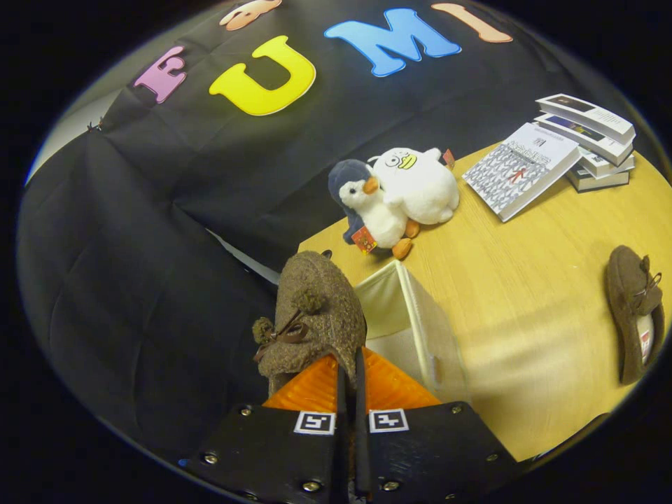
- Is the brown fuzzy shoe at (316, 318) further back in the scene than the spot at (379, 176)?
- no
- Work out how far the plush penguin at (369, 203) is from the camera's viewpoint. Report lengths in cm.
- 41.3 cm
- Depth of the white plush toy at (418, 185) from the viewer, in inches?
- 15.5 in
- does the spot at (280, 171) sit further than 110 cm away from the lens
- no
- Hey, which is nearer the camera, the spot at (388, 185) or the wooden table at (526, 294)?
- the wooden table at (526, 294)
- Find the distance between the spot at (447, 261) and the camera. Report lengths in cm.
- 38.7 cm
